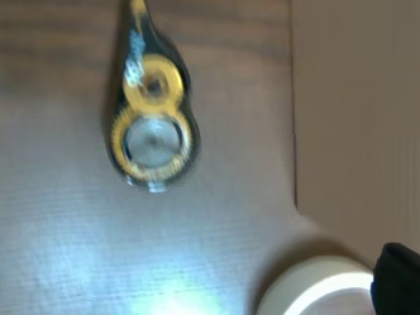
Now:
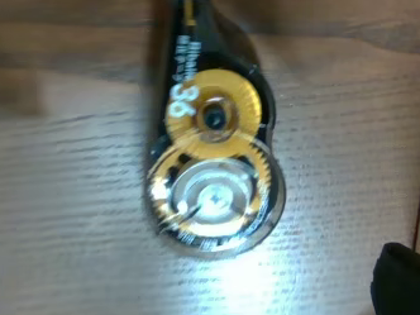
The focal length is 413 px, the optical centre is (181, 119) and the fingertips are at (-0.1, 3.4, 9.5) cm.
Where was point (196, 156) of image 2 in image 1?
[142, 115]
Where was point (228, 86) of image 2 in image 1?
[162, 68]
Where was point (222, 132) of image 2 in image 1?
[159, 99]
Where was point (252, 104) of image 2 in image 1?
[177, 82]
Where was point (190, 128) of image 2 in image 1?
[139, 95]
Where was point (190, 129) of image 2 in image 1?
[139, 96]
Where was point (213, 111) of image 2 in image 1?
[153, 86]
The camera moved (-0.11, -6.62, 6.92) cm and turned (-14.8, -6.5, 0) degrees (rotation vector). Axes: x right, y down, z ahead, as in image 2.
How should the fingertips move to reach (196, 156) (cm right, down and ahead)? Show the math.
In image 1: (142, 115)
Lens distortion: small
With the camera's turn undone = (142, 115) rotated by (14.8, 6.5, 0) degrees = (189, 6)
Parallax in y = 6 - 156 = -150 px
Pixels from centre = 6 - 119 = -113 px
Depth = (focal length · move down - pixels from centre · move ahead) / parallax = (413 · (-6.62) - (-113) · 6.92) / (-150) = (-2734.06 - (-781.96)) / (-150) = -1952.1 / (-150) = 13.0 cm
Right of the camera = (x - centre x) · depth / focal length = (196 - 181) · 13.0 / 413 = 0.5 cm
Down from the camera = (y - centre y) · depth / focal length = (156 - 119) · 13.0 / 413 = 1.2 cm
From the fingertips = (right, down, depth) - fingertips = (0.5, 1.2, 13.0) - (-0.1, 3.4, 9.5) = (0.6, -2.2, 3.5) cm
Between the fingers? no
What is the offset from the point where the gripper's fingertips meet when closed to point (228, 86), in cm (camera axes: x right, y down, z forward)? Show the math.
In image 1: (162, 68)
Lens distortion: small
With the camera's turn undone = (162, 68) rotated by (14.8, 6.5, 0) degrees = (209, -47)
Parallax in y = -47 - 86 = -133 px
Pixels from centre = -47 - 119 = -166 px
Depth = (focal length · move down - pixels from centre · move ahead) / parallax = (413 · (-6.62) - (-166) · 6.92) / (-133) = (-2734.06 - (-1148.72)) / (-133) = -1585.34 / (-133) = 11.9 cm
Right of the camera = (x - centre x) · depth / focal length = (228 - 181) · 11.9 / 413 = 1.4 cm
Down from the camera = (y - centre y) · depth / focal length = (86 - 119) · 11.9 / 413 = -1.0 cm
From the fingertips = (right, down, depth) - fingertips = (1.4, -1.0, 11.9) - (-0.1, 3.4, 9.5) = (1.5, -4.4, 2.4) cm
Between the fingers? no
